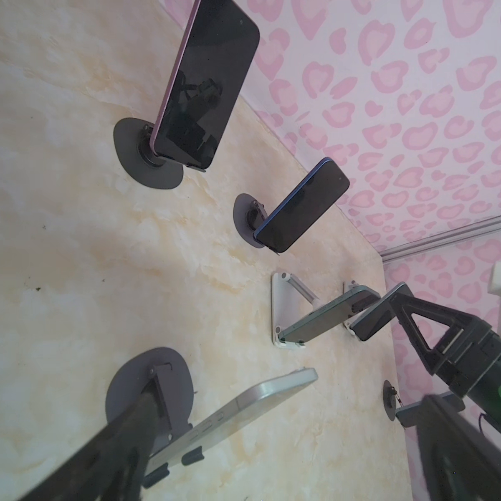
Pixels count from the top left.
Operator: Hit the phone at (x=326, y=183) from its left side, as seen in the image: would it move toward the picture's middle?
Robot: no
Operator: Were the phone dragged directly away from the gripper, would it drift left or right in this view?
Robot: right
